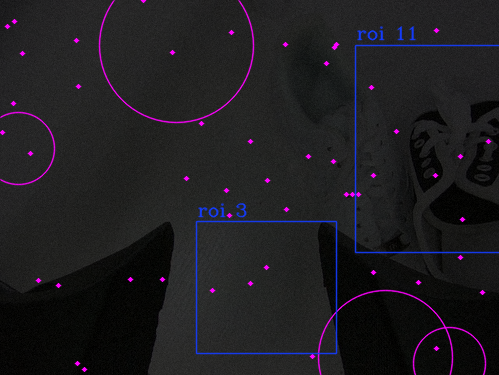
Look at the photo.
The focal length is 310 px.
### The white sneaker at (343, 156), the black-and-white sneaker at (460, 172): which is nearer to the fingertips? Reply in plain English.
It's the white sneaker that's closer.

